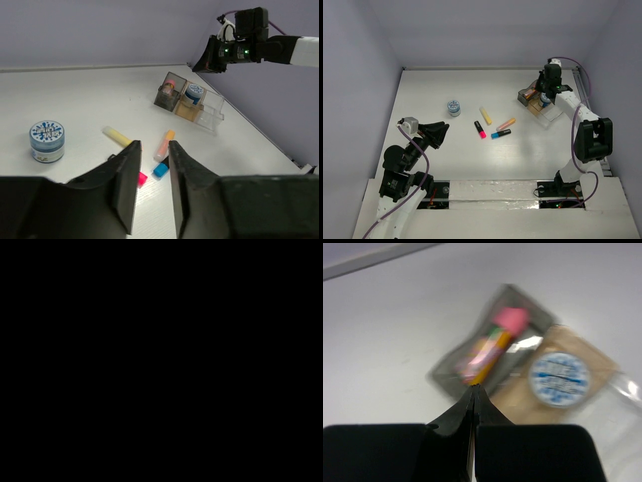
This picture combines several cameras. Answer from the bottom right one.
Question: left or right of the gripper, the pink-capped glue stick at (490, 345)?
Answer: right

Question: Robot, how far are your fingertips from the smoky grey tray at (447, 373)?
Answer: approx. 16.8 centimeters

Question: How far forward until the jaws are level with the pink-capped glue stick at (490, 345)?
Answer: approx. 10.4 centimeters

